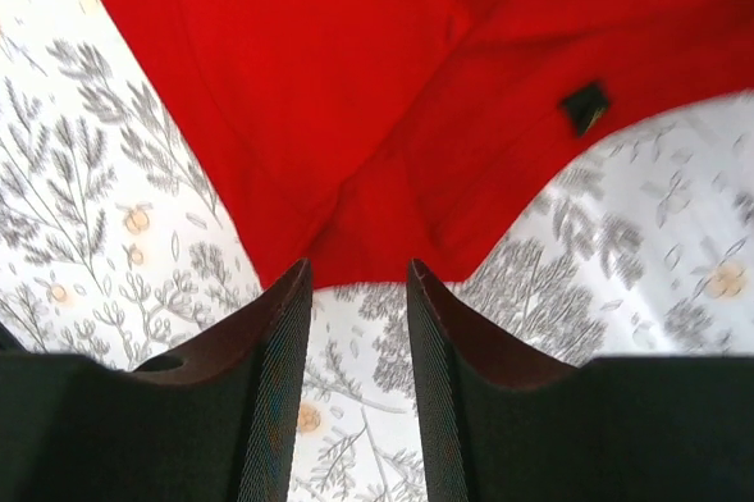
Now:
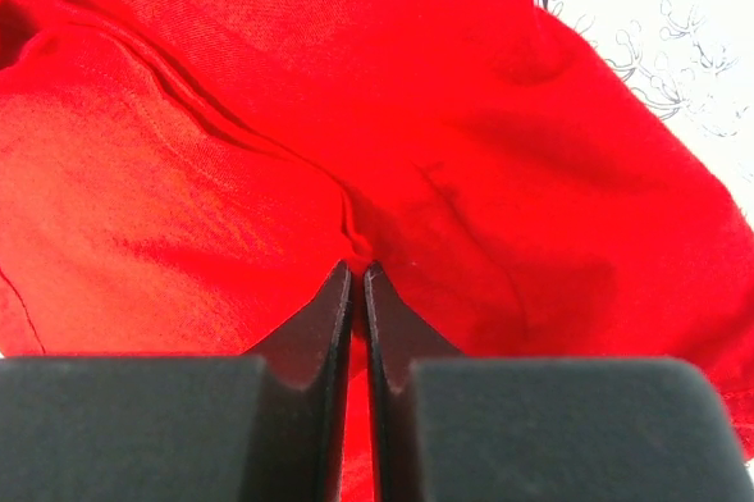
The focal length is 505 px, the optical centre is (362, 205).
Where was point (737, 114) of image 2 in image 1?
out of view
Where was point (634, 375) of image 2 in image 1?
on the gripper
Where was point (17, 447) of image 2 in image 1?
on the gripper
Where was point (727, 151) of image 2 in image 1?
out of view
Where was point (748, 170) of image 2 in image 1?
out of view
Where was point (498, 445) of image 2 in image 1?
on the gripper
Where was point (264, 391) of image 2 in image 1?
on the gripper
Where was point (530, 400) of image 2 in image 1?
on the gripper
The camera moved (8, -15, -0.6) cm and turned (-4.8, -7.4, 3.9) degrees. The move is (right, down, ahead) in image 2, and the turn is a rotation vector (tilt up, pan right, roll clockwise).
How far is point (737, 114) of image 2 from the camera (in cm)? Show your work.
Match in image 1: out of view, so can't triangulate
Depth by eye ~ 12.0 cm
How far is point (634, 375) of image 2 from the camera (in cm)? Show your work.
Match in image 1: it moves with the camera, so can't triangulate
Depth by eye ~ 3.3 cm
